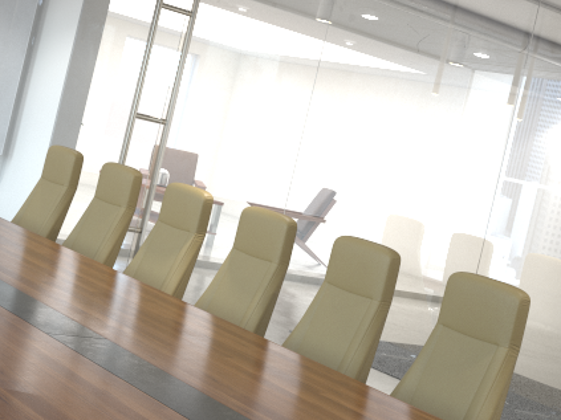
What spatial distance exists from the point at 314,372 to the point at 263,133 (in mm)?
4768

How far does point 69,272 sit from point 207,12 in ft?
15.8

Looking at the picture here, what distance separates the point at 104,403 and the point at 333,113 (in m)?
5.49

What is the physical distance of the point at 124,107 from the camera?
11.1 m

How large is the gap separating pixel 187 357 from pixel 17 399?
124 cm

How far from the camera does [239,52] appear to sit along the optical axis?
980 cm

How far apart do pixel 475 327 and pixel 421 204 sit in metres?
2.88

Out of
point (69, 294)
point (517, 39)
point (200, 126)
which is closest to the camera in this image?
point (69, 294)

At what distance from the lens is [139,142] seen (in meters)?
10.8

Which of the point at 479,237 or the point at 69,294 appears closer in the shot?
the point at 69,294

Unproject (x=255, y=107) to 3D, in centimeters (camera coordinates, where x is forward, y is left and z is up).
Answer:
(952, 20, 83)

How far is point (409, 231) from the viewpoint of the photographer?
26.2 ft

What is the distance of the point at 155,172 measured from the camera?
34.5 feet

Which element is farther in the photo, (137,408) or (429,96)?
(429,96)

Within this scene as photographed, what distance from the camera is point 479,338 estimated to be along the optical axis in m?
5.11

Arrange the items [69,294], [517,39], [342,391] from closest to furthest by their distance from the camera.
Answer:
[342,391] < [69,294] < [517,39]

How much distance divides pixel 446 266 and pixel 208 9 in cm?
374

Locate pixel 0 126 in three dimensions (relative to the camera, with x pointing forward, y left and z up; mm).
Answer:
(12626, 3029, 904)

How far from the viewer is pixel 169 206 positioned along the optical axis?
707 cm

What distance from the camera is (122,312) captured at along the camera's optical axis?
16.9 feet

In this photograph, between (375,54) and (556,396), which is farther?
(375,54)

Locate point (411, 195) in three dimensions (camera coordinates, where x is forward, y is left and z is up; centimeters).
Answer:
(803, -89, 10)

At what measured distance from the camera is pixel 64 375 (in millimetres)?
3729
